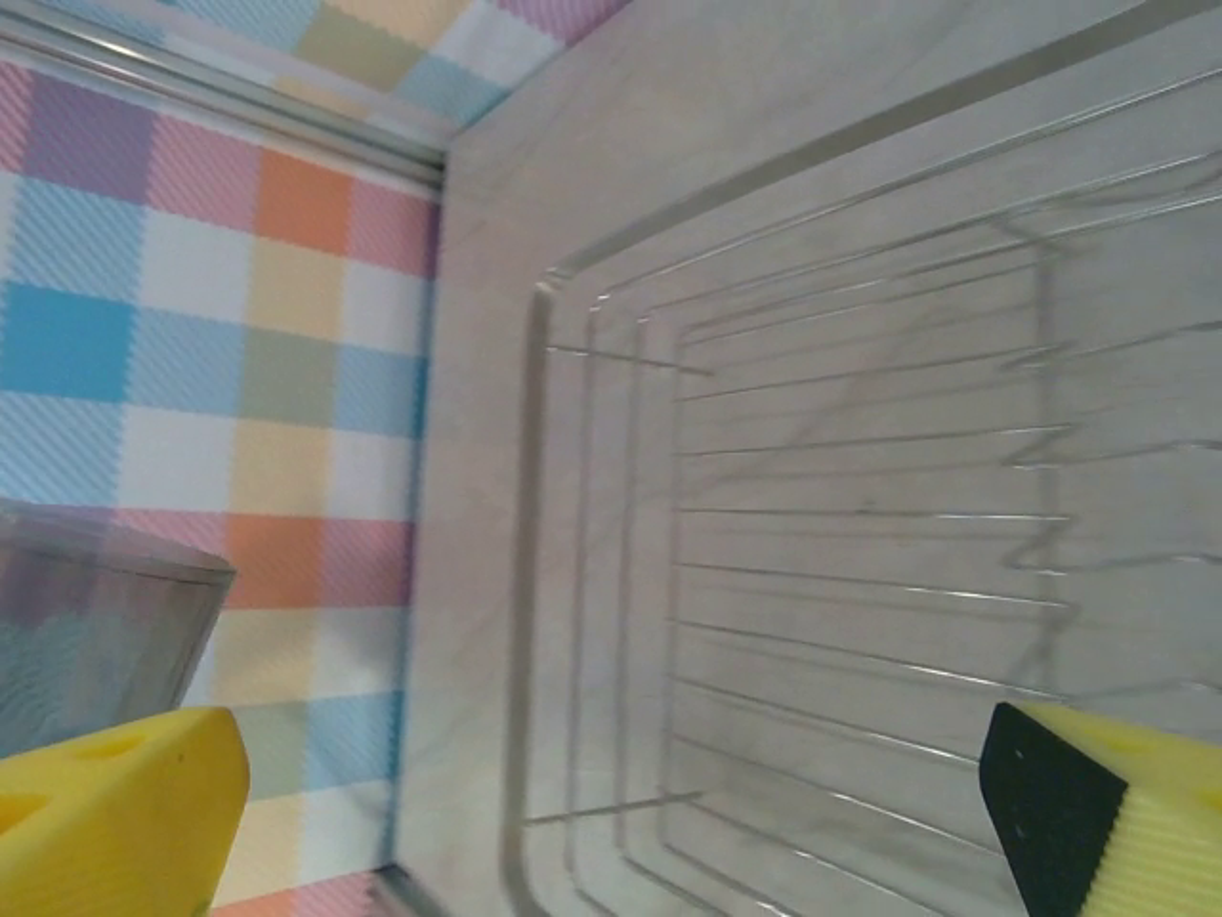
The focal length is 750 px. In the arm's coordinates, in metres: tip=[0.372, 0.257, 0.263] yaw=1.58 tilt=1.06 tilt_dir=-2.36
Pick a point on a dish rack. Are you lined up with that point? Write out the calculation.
Dish rack: at (888, 438)
Going straight down, the gripper lands at: (1209, 666)
Offset right in the image ≈ -0.103 m
Offset up in the image ≈ 0.097 m
Image right, in the arm's axes = (cos(yaw), sin(yaw)) = (cos(1.58), sin(1.58)) = (-0.009, 1.000)
Image up, in the arm's axes = (-sin(yaw), cos(yaw)) = (-1.000, -0.009)
Move = offset right × image right + offset up × image up = -0.103 × (-0.009, 1.000) + 0.097 × (-1.000, -0.009) = (-0.096, -0.104) m
New position = tip + move = (0.372, 0.257) + (-0.096, -0.104) = (0.276, 0.153) m
Distance to move = √((-0.096)² + (-0.104)²) = 0.142 m
Lined up (within 0.02 m)? 0.142 ≥ 0.02, so no
